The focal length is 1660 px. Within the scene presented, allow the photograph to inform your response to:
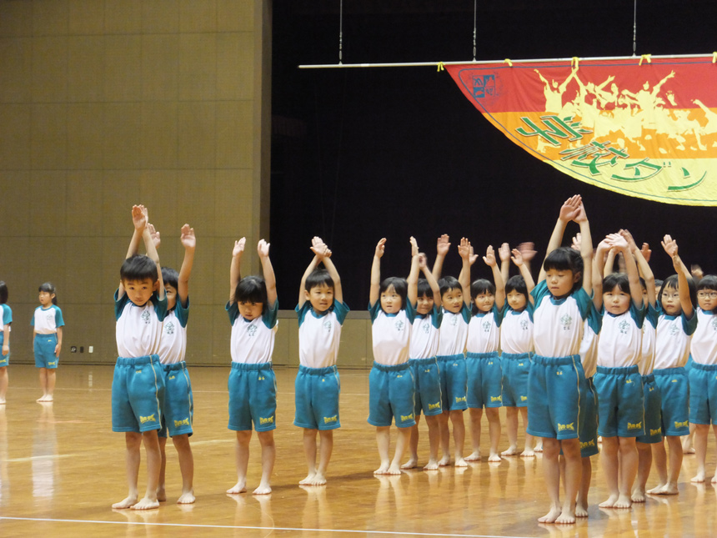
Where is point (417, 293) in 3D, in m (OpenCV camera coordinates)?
(0.49, 0.20, 13.78)

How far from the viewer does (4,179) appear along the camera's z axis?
33.1m

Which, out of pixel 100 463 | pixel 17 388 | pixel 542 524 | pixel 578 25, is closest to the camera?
pixel 542 524

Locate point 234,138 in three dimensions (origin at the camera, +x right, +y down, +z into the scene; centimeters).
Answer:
(-238, -250, 3187)

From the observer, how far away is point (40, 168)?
32827 millimetres

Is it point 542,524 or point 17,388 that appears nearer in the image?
point 542,524

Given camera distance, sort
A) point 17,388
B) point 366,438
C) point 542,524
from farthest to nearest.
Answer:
1. point 17,388
2. point 366,438
3. point 542,524

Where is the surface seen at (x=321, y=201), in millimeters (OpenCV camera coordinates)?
(-748, -1361, 33429)

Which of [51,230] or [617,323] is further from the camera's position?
[51,230]

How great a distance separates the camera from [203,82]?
105 feet

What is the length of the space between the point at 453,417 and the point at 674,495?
3062 mm

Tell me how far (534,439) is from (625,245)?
579 centimetres

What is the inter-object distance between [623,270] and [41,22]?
21763 mm

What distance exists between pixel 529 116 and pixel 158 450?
15.8 meters

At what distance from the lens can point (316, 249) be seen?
12.0 m

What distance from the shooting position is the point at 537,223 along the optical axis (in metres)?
31.4

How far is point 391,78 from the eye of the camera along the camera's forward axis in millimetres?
33068

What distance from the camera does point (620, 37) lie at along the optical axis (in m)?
30.6

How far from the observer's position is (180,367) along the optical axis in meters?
11.0

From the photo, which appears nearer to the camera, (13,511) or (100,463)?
(13,511)

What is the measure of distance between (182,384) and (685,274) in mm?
3453

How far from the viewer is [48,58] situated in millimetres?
32978

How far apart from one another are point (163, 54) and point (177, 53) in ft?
0.95
